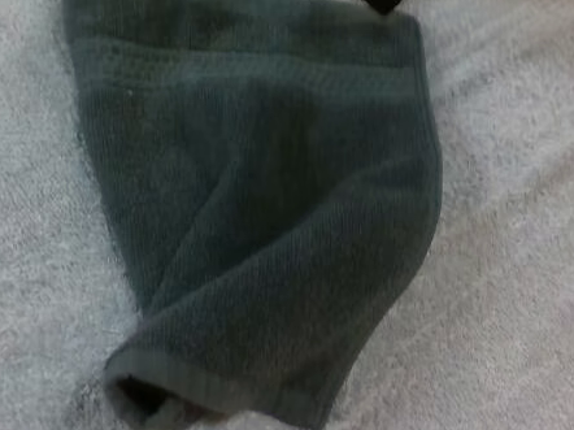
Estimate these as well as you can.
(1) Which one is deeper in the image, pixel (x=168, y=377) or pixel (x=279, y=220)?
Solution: pixel (x=279, y=220)
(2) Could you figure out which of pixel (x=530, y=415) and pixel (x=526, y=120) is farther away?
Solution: pixel (x=526, y=120)
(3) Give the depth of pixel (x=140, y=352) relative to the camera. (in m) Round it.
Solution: approximately 0.30 metres
